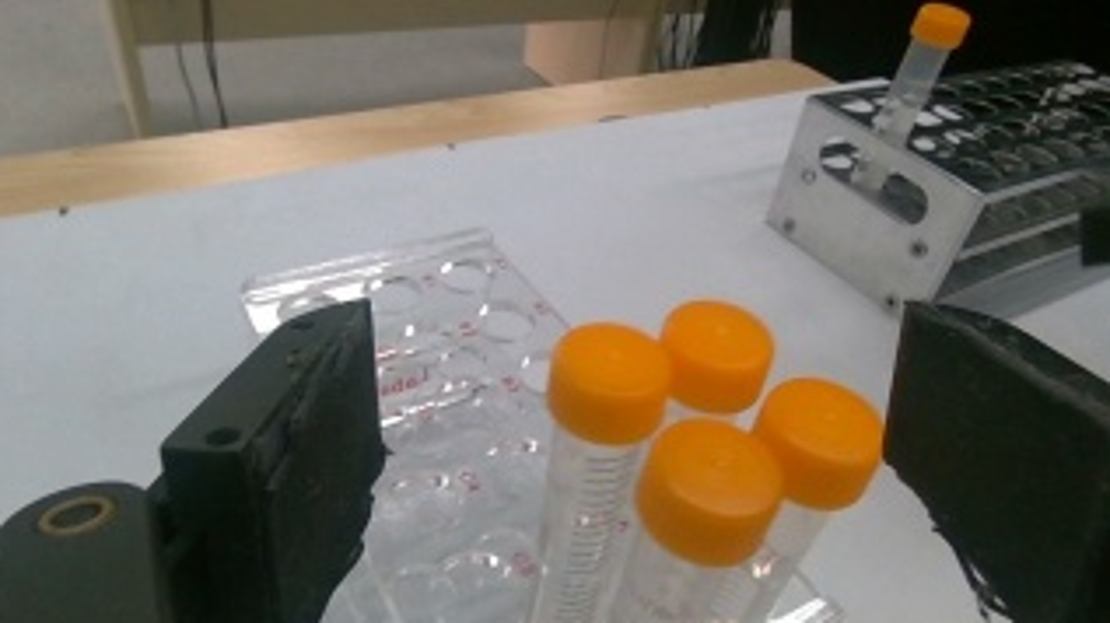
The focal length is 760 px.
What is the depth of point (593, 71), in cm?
211.5
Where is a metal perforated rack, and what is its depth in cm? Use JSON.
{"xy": [1038, 138], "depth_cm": 36.6}
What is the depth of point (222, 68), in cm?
214.8
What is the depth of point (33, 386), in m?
0.266
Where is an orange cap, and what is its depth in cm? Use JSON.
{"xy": [709, 495], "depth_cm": 10.9}
